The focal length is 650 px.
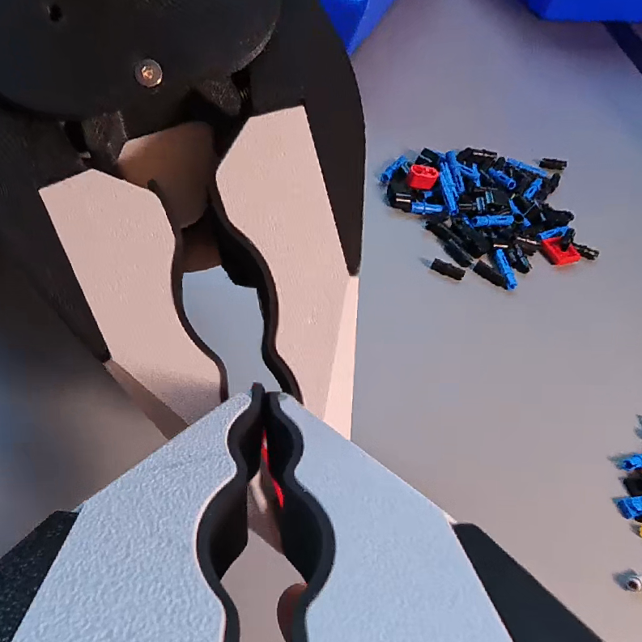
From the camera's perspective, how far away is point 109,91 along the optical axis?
0.502 ft

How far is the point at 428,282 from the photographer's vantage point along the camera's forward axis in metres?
0.323

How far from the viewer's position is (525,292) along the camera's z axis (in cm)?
34.2

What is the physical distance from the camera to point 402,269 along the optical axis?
1.064 ft

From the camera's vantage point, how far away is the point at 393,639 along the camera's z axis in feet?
0.233

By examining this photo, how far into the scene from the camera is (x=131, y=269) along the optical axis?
152mm

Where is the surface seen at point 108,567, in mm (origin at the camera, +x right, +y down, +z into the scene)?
(-28, 33, 79)

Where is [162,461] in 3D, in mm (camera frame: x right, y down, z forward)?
(-26, 24, 103)

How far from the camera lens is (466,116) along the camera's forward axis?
0.442 meters

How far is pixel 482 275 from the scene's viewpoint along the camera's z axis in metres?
0.338

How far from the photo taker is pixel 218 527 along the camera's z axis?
0.309ft
